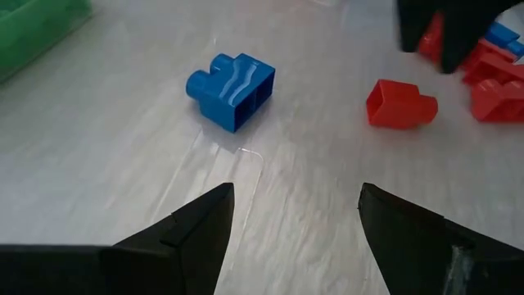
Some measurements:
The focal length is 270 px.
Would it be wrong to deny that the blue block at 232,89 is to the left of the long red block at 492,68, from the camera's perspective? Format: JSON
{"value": "yes"}
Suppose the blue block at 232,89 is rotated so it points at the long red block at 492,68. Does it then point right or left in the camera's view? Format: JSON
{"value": "right"}
